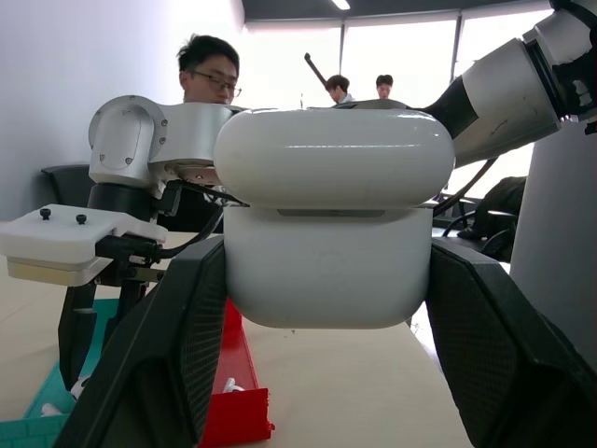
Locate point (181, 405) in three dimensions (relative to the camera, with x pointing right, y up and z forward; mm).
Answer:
(-20, -32, 64)

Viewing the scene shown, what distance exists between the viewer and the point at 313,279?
8.6 cm

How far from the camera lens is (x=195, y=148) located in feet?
0.858

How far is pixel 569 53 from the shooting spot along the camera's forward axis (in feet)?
0.770

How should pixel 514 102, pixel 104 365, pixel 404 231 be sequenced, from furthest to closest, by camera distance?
pixel 514 102 → pixel 404 231 → pixel 104 365

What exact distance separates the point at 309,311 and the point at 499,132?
248 mm

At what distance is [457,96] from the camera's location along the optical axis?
0.274 m

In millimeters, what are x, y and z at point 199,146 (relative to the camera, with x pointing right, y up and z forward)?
(-71, 57, 263)

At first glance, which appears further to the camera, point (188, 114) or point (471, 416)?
point (188, 114)

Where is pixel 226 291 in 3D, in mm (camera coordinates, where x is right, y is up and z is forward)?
(-18, -17, 92)

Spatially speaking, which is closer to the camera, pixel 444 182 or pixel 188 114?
pixel 444 182

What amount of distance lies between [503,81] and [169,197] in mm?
259

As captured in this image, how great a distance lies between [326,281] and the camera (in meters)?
0.086

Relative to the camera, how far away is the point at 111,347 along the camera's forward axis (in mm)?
61

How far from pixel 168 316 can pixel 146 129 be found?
23.8 centimetres

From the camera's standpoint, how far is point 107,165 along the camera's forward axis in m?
0.256

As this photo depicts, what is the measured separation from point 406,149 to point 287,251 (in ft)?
0.113

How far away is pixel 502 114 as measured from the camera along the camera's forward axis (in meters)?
0.261

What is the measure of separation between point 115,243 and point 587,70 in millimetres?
316

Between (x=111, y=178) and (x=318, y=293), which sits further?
(x=111, y=178)

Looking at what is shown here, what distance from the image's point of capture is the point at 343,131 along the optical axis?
3.00 inches

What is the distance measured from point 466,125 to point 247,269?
24.7 centimetres

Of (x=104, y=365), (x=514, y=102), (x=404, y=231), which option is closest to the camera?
(x=104, y=365)
